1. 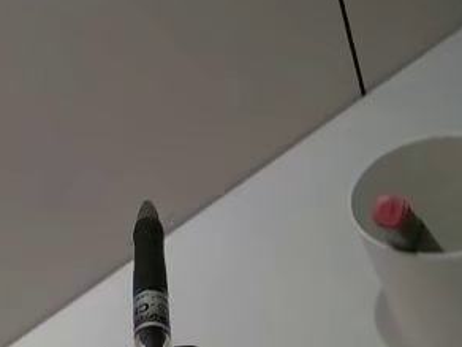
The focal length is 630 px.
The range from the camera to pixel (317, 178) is 19.2 inches.
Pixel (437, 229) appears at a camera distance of 14.2 inches.
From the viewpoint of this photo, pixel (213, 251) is 18.0 inches away.
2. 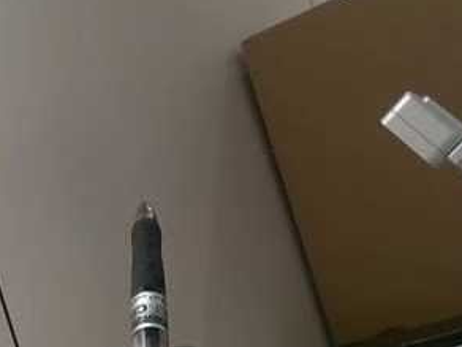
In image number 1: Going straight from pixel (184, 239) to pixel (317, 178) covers 4.4 inches.
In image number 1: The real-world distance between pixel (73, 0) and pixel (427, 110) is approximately 11.2 inches.
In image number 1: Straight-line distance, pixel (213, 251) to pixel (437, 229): 6.3 inches.
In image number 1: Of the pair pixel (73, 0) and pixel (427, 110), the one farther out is pixel (427, 110).
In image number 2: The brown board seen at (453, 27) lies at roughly 34.1 inches from the camera.
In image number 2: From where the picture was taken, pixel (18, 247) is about 22.3 inches away.
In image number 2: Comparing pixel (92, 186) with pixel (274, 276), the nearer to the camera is pixel (92, 186).
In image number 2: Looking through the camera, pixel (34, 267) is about 22.7 inches away.
